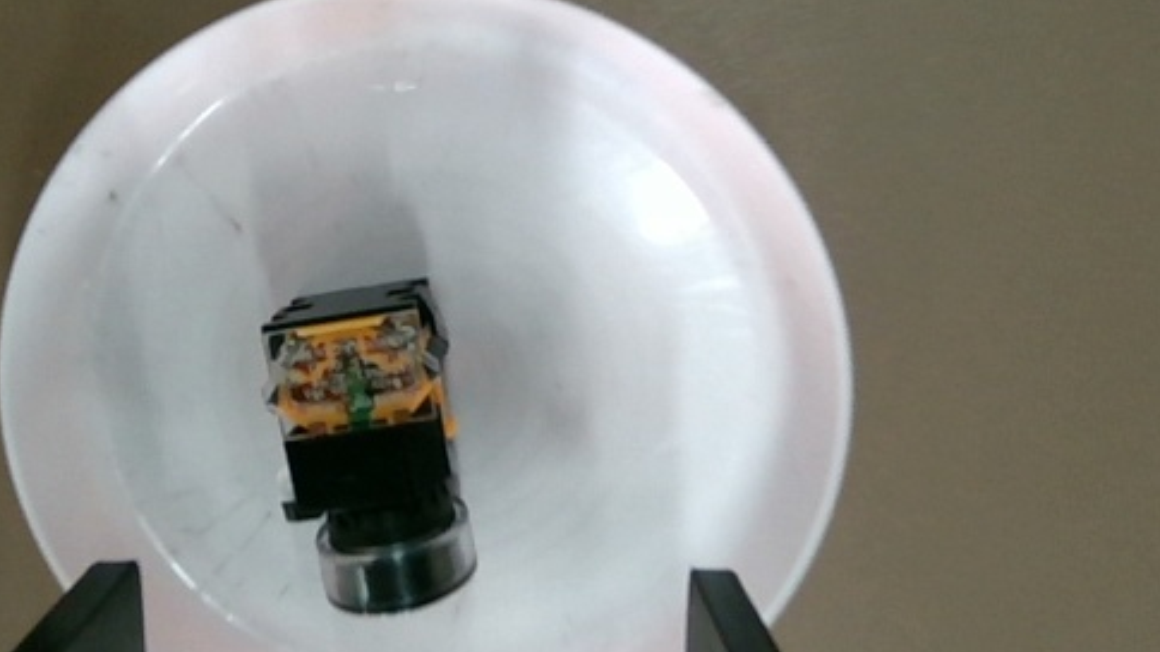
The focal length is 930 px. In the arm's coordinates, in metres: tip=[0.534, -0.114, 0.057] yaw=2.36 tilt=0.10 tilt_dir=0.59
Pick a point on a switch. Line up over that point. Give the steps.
Switch: at (363, 420)
Spot straight below the gripper: (435, 502)
Offset right in the picture ≈ -0.014 m
Offset up in the picture ≈ 0.018 m
Picture right, in the arm's axes = (cos(yaw), sin(yaw)) = (cos(2.36), sin(2.36)) = (-0.710, 0.704)
Picture up, in the arm's axes = (-sin(yaw), cos(yaw)) = (-0.704, -0.710)
Move = offset right × picture right + offset up × picture up = -0.014 × (-0.710, 0.704) + 0.018 × (-0.704, -0.710) = (-0.003, -0.023) m
Goal = tip + move = (0.534, -0.114) + (-0.003, -0.023) = (0.531, -0.137) m
Length of the move = √((-0.003)² + (-0.023)²) = 0.023 m
Lined up already (within 0.02 m)? 0.023 ≥ 0.02, so no
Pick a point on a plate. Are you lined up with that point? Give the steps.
Plate: at (672, 274)
Spot straight below the gripper: (435, 502)
Offset right in the picture ≈ 0.053 m
Offset up in the picture ≈ 0.043 m
Picture right, in the arm's axes = (cos(yaw), sin(yaw)) = (cos(2.36), sin(2.36)) = (-0.710, 0.704)
Picture up, in the arm's axes = (-sin(yaw), cos(yaw)) = (-0.704, -0.710)
Move = offset right × picture right + offset up × picture up = 0.053 × (-0.710, 0.704) + 0.043 × (-0.704, -0.710) = (-0.068, 0.007) m
Goal = tip + move = (0.534, -0.114) + (-0.068, 0.007) = (0.466, -0.107) m
Length of the move = √((-0.068)² + 0.007²) = 0.068 m
Lined up (within 0.02 m)? 0.068 ≥ 0.02, so no
